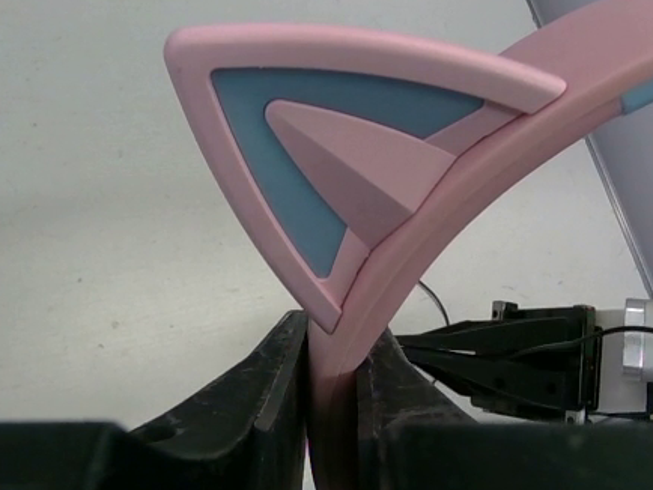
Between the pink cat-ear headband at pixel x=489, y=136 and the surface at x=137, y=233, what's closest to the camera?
The pink cat-ear headband at pixel x=489, y=136.

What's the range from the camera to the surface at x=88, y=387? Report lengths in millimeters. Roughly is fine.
Roughly 457 mm.

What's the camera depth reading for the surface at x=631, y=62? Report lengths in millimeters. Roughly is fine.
Roughly 77 mm.

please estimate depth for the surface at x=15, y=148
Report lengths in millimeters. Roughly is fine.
Roughly 492 mm.

